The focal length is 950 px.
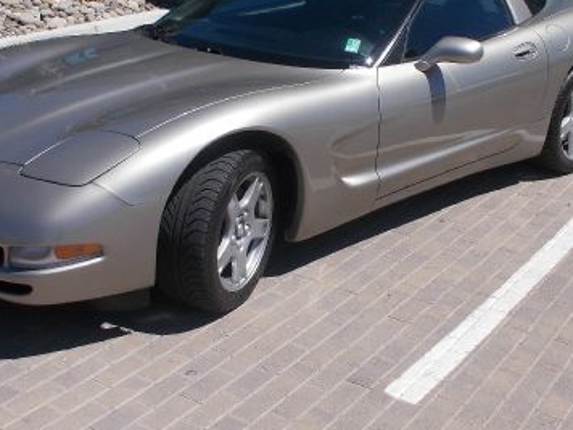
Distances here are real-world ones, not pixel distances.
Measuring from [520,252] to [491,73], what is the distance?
1013 mm

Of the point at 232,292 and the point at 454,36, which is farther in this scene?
the point at 454,36

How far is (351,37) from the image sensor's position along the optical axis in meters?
4.82

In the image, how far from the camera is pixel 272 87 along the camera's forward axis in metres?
4.30

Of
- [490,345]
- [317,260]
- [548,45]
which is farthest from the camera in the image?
[548,45]

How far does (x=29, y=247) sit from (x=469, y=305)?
2018 mm

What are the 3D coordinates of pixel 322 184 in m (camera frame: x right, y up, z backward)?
(0.17, 0.14, -4.37)

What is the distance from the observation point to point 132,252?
3719 mm

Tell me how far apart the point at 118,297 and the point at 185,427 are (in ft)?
2.55

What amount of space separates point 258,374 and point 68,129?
1259mm

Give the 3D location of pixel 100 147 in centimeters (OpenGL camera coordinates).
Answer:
(-74, 27, -374)

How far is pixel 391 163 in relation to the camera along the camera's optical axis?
4723 mm

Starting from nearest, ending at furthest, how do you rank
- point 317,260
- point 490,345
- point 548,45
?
point 490,345
point 317,260
point 548,45

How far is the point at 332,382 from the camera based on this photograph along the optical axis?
3693 mm

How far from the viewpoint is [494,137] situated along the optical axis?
5.40 m

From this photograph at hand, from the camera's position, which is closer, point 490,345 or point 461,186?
point 490,345

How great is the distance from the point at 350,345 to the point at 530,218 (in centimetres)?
199

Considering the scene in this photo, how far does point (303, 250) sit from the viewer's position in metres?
4.88

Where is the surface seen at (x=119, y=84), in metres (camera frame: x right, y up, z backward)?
(-0.76, 0.59, -4.30)

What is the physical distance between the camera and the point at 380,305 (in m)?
4.35

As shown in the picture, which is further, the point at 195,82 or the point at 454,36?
the point at 454,36

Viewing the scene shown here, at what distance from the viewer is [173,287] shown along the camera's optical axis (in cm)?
393

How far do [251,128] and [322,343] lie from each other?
3.14 ft
